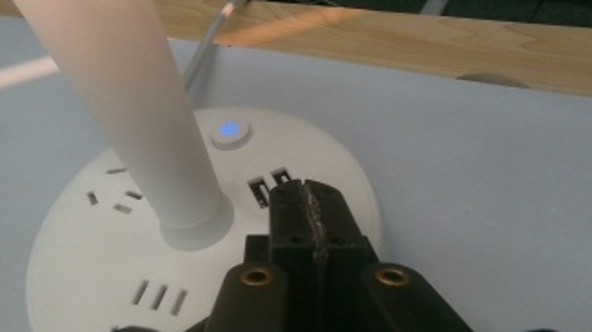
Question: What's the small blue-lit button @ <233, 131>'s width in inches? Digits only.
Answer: 0.6

